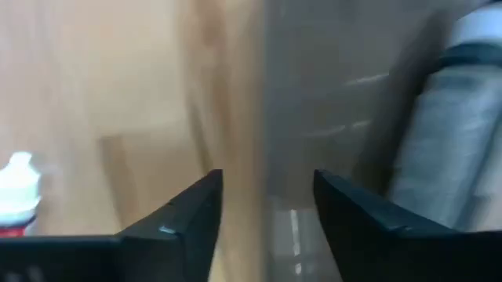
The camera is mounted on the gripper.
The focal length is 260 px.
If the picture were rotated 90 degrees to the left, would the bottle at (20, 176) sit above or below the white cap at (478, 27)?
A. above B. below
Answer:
B. below
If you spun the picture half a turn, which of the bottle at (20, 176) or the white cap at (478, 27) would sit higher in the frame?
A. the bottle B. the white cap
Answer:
A. the bottle
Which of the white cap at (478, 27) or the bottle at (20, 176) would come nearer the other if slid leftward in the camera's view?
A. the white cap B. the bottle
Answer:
A. the white cap
